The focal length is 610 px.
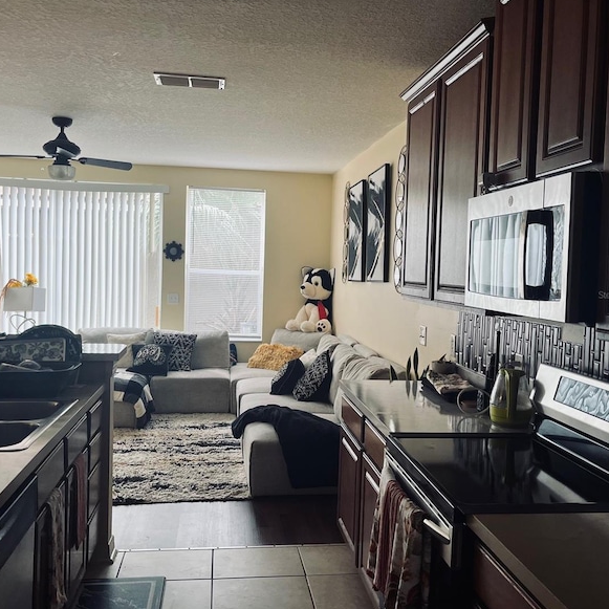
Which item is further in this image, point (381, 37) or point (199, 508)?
point (199, 508)

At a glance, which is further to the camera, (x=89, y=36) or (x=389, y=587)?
(x=89, y=36)

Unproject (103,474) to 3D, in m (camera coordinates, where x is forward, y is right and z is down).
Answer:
(2.93, -0.96, 0.81)

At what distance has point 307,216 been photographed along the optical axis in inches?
272

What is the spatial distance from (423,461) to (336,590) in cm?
129

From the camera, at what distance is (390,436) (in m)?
2.13

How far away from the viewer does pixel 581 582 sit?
112 cm

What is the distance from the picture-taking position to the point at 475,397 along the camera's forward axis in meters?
2.64

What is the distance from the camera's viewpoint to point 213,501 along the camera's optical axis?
149 inches

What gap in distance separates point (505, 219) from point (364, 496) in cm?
144

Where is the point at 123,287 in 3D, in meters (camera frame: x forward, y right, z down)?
(6.73, -1.99, -0.18)

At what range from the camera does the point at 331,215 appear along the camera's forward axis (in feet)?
22.7

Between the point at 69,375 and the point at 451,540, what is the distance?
1.76m

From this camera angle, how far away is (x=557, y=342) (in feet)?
7.25

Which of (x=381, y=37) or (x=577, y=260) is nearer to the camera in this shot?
(x=577, y=260)

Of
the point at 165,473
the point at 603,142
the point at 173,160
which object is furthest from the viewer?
the point at 173,160

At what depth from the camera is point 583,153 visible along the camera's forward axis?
1.49 metres

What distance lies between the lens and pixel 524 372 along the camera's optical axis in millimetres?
2236

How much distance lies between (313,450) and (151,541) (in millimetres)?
1037

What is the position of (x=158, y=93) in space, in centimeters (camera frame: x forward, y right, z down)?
(380, -91, -131)

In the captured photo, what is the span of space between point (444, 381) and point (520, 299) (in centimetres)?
126

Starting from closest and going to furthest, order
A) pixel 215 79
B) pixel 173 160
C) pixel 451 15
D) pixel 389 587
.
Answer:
pixel 389 587, pixel 451 15, pixel 215 79, pixel 173 160

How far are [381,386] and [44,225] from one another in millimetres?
4890
